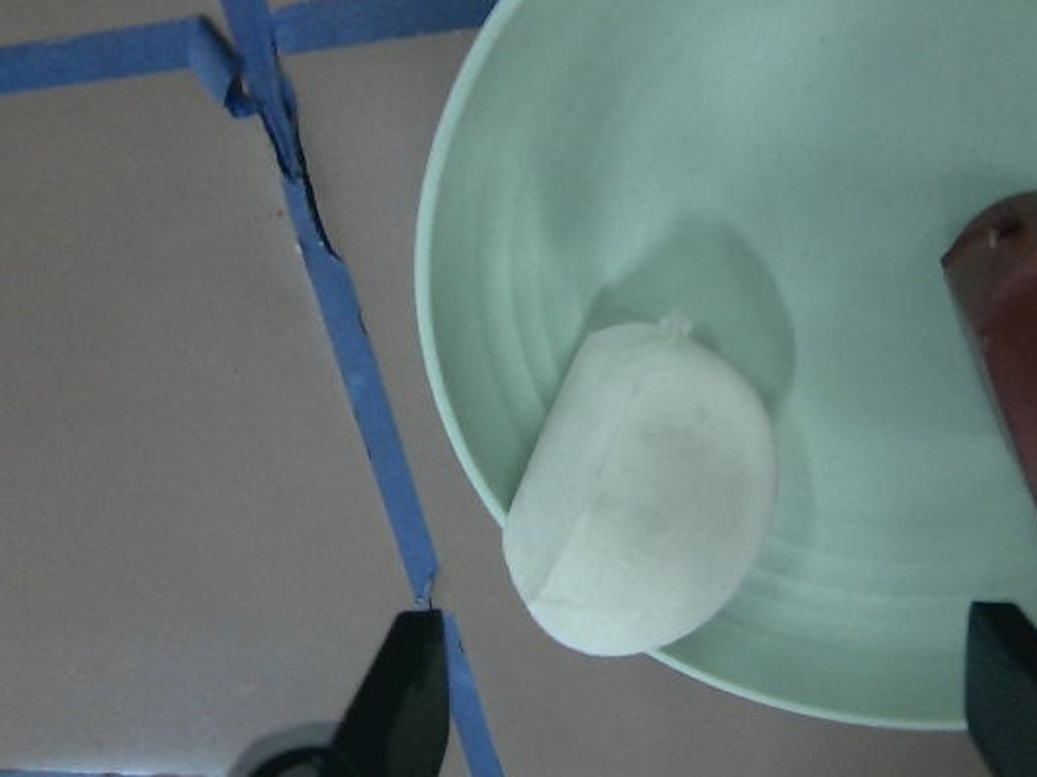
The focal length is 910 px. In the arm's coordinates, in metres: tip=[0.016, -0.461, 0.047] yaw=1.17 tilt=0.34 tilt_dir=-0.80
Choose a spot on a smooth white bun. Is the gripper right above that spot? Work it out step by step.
Smooth white bun: pixel (645, 496)
Spot straight below the gripper: (705, 587)
Error right in the picture: about -0.011 m
Error up in the picture: about 0.019 m
Picture right, in the arm's axes = (cos(yaw), sin(yaw)) = (cos(1.17), sin(1.17)) = (0.390, 0.921)
Picture up, in the arm's axes = (-sin(yaw), cos(yaw)) = (-0.921, 0.390)
Move = error right * picture right + error up * picture up = -0.011 * (0.390, 0.921) + 0.019 * (-0.921, 0.390) = (-0.022, -0.003) m
Target = tip + move = (0.016, -0.461) + (-0.022, -0.003) = (-0.006, -0.464) m
Length of the move = sqrt((-0.022)^2 + (-0.003)^2) = 0.022 m
Lined up (within 0.02 m)? 0.022 >= 0.02, so no
